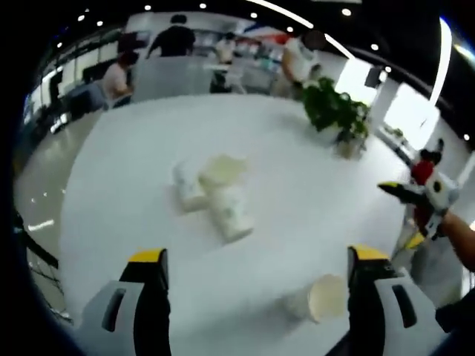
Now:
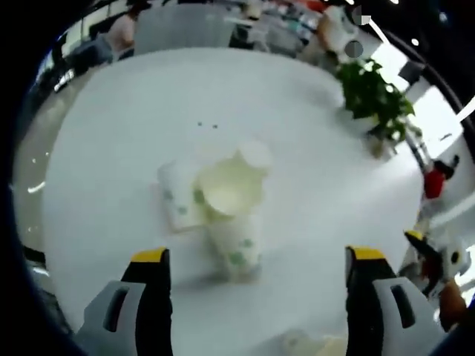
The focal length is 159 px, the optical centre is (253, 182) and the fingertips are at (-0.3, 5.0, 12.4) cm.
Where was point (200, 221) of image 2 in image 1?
[204, 194]
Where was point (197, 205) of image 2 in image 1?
[201, 187]
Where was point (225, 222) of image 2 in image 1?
[220, 190]
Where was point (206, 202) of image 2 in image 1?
[206, 179]
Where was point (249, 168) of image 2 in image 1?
[233, 160]
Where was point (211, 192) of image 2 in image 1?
[209, 173]
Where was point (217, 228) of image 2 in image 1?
[215, 196]
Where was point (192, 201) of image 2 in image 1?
[198, 182]
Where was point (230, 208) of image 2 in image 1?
[222, 181]
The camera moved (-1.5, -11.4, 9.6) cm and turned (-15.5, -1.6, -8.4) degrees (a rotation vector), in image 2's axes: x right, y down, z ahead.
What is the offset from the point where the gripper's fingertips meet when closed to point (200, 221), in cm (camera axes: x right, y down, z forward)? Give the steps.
Same point in image 1: (204, 194)
Lens distortion: small
With the camera's turn undone = (204, 194) rotated by (15.5, 1.6, 8.4) degrees = (210, 144)
Parallax in y = 144 - 221 = -77 px
Pixels from centre = 144 - 182 = -38 px
Depth = (focal length * move down - pixels from centre * move ahead) / parallax = (159 * (-11.4) - (-38) * 9.6) / (-77) = (-1812.6 - (-364.8)) / (-77) = -1447.8 / (-77) = 18.8 cm
Right of the camera ≈ -6.6 cm
Down from the camera ≈ 4.9 cm
From the fingertips = (right, down, depth) - fingertips = (-6.6, 4.9, 18.8) - (-0.3, 5.0, 12.4) = (-6.3, -0.1, 6.4) cm
Between the fingers? no
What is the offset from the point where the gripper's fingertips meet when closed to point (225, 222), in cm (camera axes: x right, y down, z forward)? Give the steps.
Same point in image 1: (220, 190)
Lens distortion: small
With the camera's turn undone = (220, 190) rotated by (15.5, 1.6, 8.4) degrees = (226, 142)
Parallax in y = 142 - 222 = -80 px
Pixels from centre = 142 - 182 = -40 px
Depth = (focal length * move down - pixels from centre * move ahead) / parallax = (159 * (-11.4) - (-40) * 9.6) / (-80) = (-1812.6 - (-384)) / (-80) = -1428.6 / (-80) = 17.9 cm
Right of the camera ≈ -3.2 cm
Down from the camera ≈ 4.7 cm
From the fingertips = (right, down, depth) - fingertips = (-3.2, 4.7, 17.9) - (-0.3, 5.0, 12.4) = (-2.9, -0.3, 5.5) cm
Between the fingers? no
